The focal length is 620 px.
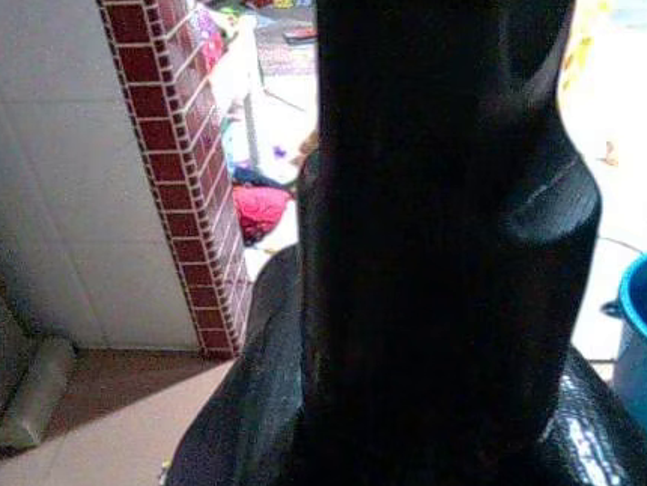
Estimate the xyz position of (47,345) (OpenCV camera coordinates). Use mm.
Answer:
(-478, 179, 1081)

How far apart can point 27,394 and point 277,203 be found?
0.661m

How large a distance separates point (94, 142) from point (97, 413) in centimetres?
45.6

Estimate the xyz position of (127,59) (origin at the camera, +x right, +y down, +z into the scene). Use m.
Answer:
(-0.242, -0.226, 0.782)

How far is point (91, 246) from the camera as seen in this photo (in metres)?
0.990

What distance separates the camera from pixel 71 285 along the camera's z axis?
41.31 inches

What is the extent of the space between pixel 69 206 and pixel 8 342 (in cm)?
23.6

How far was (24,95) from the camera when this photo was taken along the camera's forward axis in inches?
32.90

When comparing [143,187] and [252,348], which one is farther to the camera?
[143,187]

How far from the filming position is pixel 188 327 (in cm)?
108.1

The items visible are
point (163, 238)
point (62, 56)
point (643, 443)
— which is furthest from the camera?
point (163, 238)

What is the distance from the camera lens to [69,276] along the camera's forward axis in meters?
1.037

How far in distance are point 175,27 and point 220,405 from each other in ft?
2.712

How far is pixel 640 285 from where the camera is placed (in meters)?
0.878

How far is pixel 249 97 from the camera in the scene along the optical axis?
145.5 centimetres

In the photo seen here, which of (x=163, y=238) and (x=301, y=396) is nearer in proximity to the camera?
(x=301, y=396)

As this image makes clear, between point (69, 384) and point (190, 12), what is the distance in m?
0.655

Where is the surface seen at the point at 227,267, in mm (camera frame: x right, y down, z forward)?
(-159, 41, 1039)

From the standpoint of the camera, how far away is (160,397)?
1.043 metres

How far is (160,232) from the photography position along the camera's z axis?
0.953 m

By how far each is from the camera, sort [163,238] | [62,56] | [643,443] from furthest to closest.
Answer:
[163,238], [62,56], [643,443]
